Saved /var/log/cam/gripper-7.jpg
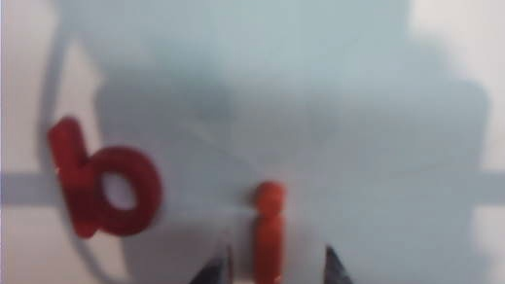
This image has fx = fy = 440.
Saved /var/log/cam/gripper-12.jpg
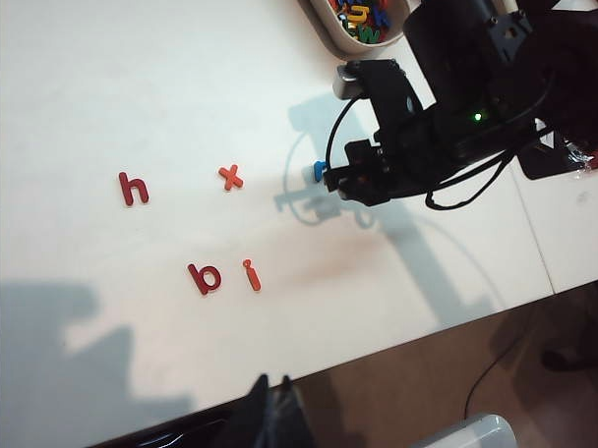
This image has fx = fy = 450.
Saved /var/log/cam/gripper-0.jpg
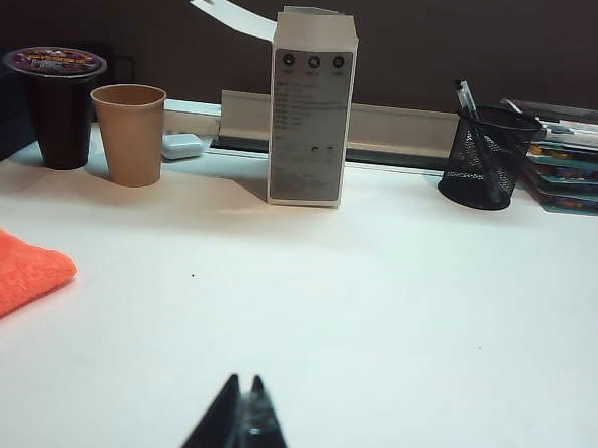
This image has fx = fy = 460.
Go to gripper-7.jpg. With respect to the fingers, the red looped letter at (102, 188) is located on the left.
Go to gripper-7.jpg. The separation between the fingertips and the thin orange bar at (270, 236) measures 25 mm.
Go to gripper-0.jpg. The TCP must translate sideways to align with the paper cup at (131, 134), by 154 mm to the left.
